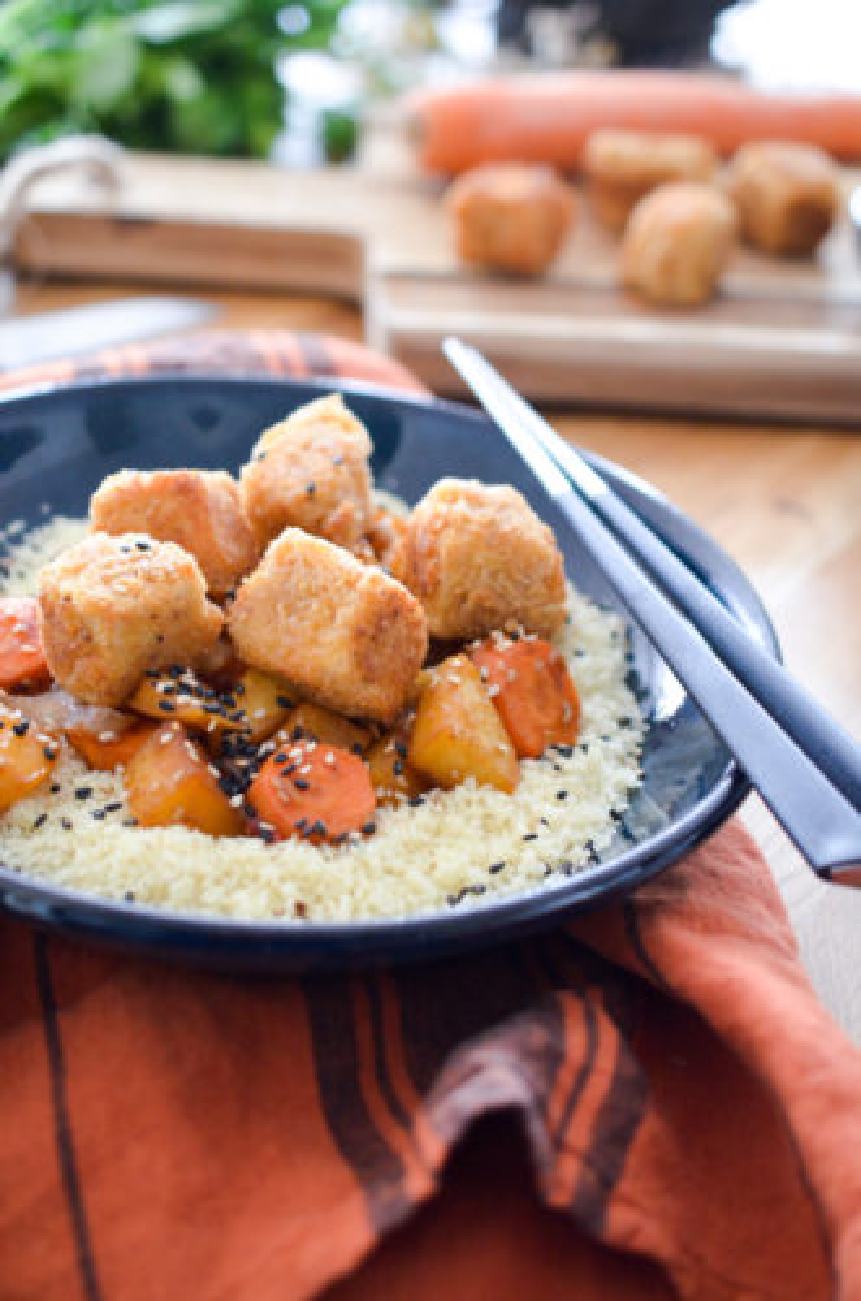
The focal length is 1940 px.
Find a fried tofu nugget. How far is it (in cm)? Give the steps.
Pixel: (331, 628)
Endpoints: (253, 573), (412, 683)
Apparent size = sqrt((412 - 253)^2 + (683 - 573)^2) = 193 px
Real size ≈ 3.9 cm
Distance from the camera = focal length * real size / apparent size = 1940 * 3.9 / 193 = 39.2 cm
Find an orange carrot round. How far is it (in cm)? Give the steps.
Pixel: (313, 792)
Endpoints: (248, 789), (375, 797)
Apparent size = sqrt((375 - 248)^2 + (797 - 789)^2) = 127 px
Real size ≈ 2.4 cm
Distance from the camera = focal length * real size / apparent size = 1940 * 2.4 / 127 = 36.7 cm
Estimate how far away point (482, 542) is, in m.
0.415
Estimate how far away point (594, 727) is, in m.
0.410
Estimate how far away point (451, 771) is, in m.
0.387
